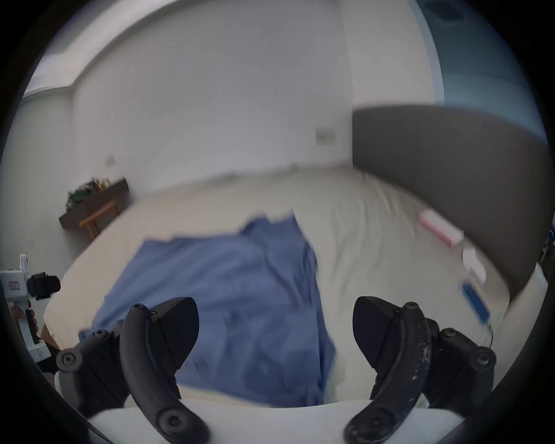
Operator: how far away is point (208, 353) from point (388, 108)
1. 1287 millimeters
2. 720 millimeters
3. 2298 millimeters
Robot: 1.
Operator: Given point (208, 353) and point (388, 108), return the one farther from the camera.
1. point (208, 353)
2. point (388, 108)
Robot: 2.
Operator: Which is the more distant of point (205, 303) and point (365, 153)?
1. point (365, 153)
2. point (205, 303)
Robot: 1.
Operator: does point (233, 335) sit closer to the lens than point (323, 114) does
1. Yes
2. No
Robot: 1.
Operator: Tell me the distance from the camera to point (294, 163).
1. 771 millimeters
2. 1332 millimeters
3. 2302 millimeters
Robot: 2.
Operator: Please compute the straight-line distance between point (323, 114) and point (233, 335).
1. 2964 millimeters
2. 1474 millimeters
Robot: 2.
